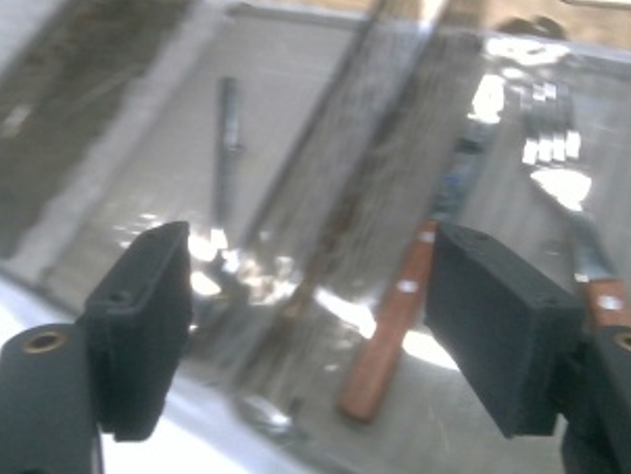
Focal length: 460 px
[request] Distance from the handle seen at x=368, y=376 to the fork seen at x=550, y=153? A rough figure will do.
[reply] About 15 cm apart.
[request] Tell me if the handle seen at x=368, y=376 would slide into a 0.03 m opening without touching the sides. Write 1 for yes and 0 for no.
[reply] 1
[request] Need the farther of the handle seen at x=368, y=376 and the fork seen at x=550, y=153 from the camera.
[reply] The fork is more distant.
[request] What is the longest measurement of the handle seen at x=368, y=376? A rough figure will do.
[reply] That's around 10 cm.
